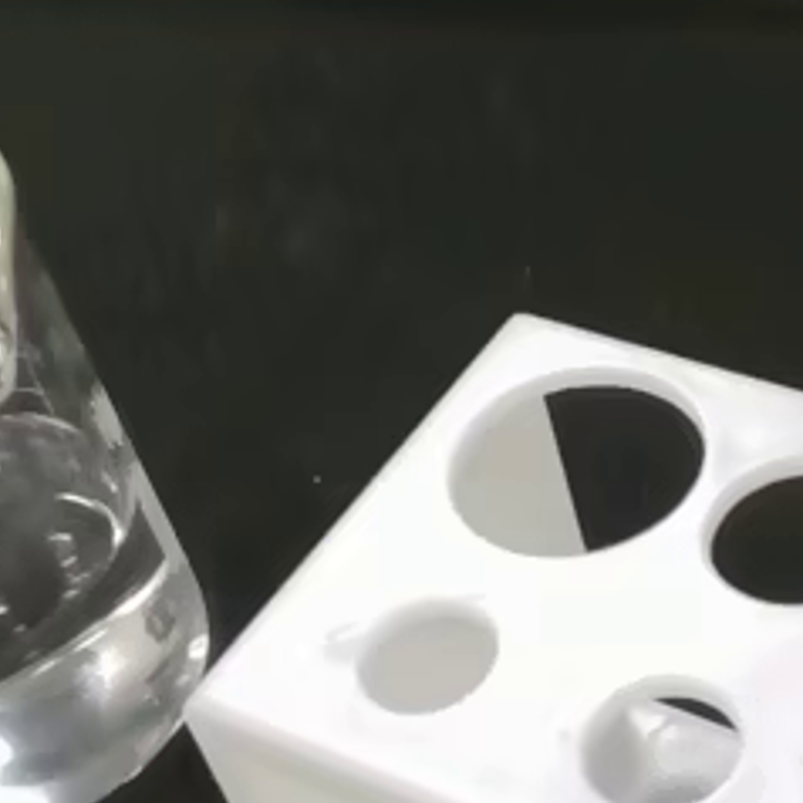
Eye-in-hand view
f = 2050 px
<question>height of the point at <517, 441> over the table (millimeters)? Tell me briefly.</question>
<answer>Its height is 82 millimetres.</answer>
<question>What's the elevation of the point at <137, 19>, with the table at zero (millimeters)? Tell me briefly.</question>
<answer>It's 0 millimetres up.</answer>
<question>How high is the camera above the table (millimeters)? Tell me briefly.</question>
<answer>The camera is at 265 millimetres.</answer>
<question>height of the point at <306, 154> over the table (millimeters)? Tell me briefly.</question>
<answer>Its height is 0 millimetres.</answer>
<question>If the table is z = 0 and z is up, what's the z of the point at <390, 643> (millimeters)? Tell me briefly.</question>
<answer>It's 88 millimetres up.</answer>
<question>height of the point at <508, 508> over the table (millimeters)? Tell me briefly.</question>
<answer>Its height is 77 millimetres.</answer>
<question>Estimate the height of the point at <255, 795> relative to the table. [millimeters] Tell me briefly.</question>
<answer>It's 76 millimetres up.</answer>
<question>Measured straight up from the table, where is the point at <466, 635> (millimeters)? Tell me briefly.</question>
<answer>It's 87 millimetres up.</answer>
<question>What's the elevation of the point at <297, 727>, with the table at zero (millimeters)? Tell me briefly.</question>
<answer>It's 91 millimetres up.</answer>
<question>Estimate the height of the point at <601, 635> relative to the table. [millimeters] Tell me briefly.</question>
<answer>Its height is 91 millimetres.</answer>
